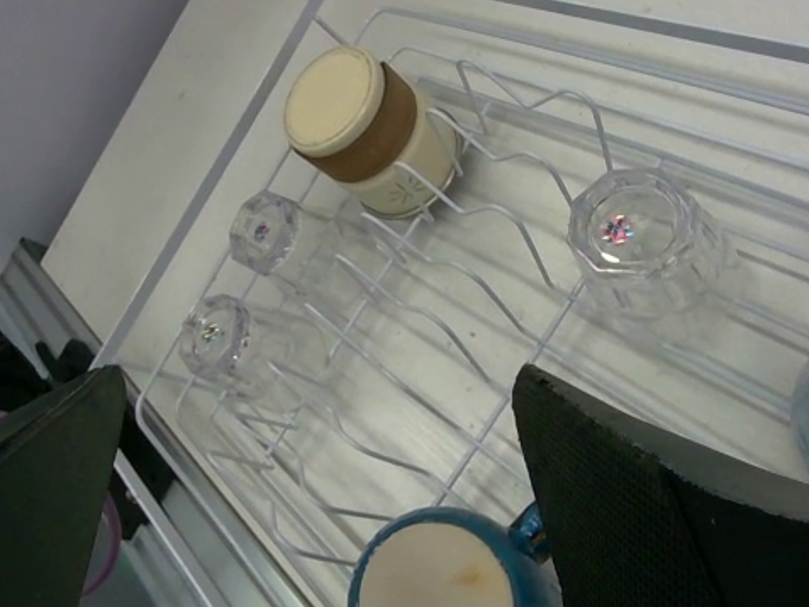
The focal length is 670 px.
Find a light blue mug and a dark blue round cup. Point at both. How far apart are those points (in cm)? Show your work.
Light blue mug: pixel (440, 602), depth ≈ 25.2 cm
Dark blue round cup: pixel (519, 546), depth ≈ 27.2 cm
Gap across the image ≈ 3.9 cm
Depth gap = 27.2 − 25.2 = 2.0 cm
Distance = √(gap across the image² + depth gap²) = √(3.9² + 2.0²) = 4.4 cm
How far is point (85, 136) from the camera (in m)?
0.729
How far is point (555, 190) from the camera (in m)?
0.377
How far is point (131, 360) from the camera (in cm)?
56.3
